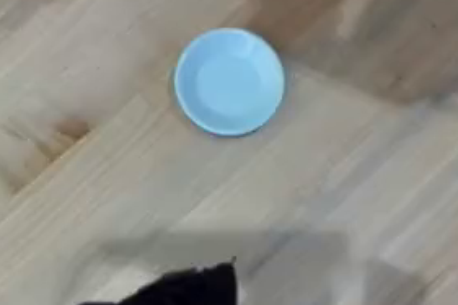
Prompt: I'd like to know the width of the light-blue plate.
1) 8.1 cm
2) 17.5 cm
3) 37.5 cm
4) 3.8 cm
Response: 1

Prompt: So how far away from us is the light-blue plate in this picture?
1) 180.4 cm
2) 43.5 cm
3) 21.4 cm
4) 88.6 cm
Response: 2

